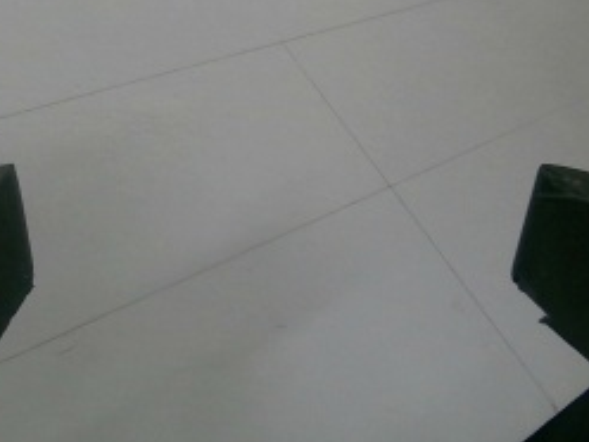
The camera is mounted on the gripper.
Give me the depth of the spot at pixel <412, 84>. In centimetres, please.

Depth: 26.9 centimeters.

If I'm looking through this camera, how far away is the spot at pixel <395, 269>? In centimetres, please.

Somewhere near 21.1 centimeters.

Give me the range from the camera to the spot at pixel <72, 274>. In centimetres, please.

Roughly 16.9 centimeters.

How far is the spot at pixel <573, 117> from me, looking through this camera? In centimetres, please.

Roughly 29.0 centimeters.

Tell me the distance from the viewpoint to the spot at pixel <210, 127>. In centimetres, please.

The camera is 22.0 centimeters from the spot at pixel <210, 127>.

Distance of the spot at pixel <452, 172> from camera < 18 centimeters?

No.

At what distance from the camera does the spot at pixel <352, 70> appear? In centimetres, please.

26.3 centimeters or so.

